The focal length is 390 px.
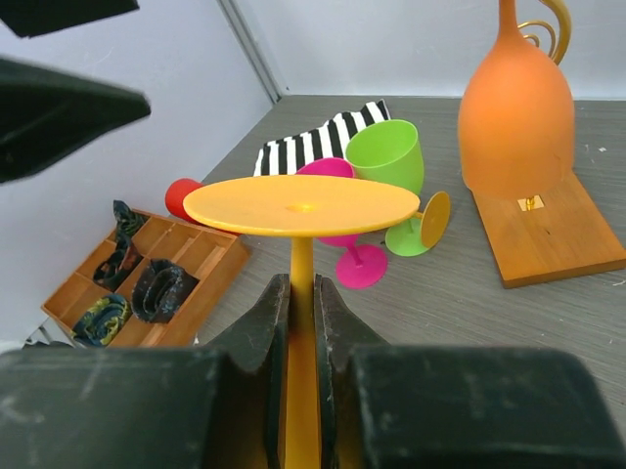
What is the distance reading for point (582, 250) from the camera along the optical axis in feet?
1.34

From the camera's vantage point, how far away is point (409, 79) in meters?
0.76

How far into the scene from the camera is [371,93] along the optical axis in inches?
33.24

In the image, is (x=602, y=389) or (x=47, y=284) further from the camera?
(x=47, y=284)

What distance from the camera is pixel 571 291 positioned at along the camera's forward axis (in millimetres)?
406

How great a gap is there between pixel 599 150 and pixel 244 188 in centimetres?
55.4

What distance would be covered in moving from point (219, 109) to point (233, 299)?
1.752 ft

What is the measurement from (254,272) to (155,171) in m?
0.40

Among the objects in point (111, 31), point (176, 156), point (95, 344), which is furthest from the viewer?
point (176, 156)

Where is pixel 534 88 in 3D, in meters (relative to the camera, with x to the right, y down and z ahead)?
(0.147, -0.097, 0.246)

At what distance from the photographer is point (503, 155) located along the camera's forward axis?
10.79 inches

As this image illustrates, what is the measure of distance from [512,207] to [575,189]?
0.07 m

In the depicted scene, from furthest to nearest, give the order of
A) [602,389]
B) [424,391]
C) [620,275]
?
[620,275] → [602,389] → [424,391]

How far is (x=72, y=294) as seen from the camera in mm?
729

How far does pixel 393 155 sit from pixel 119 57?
1.973ft

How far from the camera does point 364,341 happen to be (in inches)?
3.27

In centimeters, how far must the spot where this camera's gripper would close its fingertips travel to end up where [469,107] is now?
20.8

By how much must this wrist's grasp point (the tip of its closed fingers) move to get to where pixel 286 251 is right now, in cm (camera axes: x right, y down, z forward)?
(-3.3, 0.3, 47.1)

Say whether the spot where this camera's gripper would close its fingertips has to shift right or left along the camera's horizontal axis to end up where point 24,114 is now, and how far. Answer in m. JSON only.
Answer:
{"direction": "left", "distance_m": 0.126}

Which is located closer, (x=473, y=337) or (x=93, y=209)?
(x=473, y=337)

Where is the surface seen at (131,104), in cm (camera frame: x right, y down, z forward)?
(-8.8, -6.7, 19.0)

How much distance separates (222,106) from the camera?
0.94 meters

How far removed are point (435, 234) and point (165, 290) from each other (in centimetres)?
41.8

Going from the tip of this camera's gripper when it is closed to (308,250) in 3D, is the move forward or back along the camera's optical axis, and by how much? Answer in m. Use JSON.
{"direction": "back", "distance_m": 0.020}

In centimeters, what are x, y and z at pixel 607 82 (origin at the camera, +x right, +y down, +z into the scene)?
(44.2, -23.1, 56.0)

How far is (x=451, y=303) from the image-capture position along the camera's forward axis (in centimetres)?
45.3

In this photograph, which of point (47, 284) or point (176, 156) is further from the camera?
point (176, 156)
